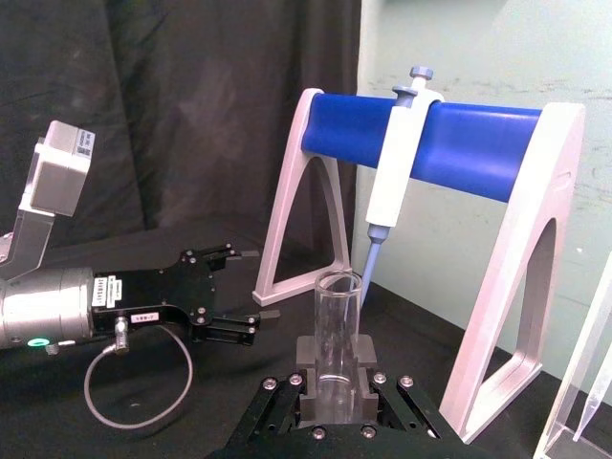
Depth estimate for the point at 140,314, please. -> 30.2cm
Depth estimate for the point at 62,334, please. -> 28.1cm
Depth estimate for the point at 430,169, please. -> 32.4cm
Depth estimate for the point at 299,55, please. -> 76.4cm
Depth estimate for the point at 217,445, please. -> 31.7cm
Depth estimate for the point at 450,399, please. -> 30.0cm
